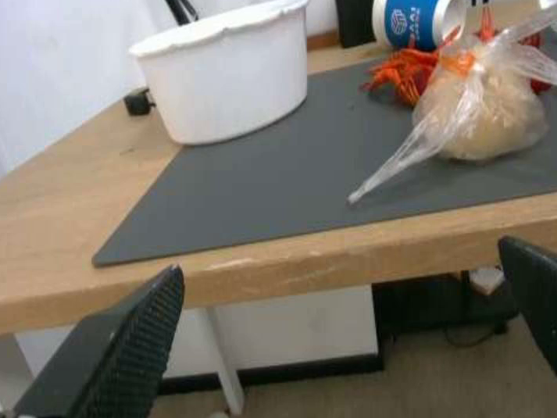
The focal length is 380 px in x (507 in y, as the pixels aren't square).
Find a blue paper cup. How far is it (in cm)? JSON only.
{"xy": [417, 12], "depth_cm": 52.9}
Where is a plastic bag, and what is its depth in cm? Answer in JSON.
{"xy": [467, 119], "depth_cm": 24.8}
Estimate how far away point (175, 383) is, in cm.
125.7
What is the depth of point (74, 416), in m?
0.068
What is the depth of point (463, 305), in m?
1.199
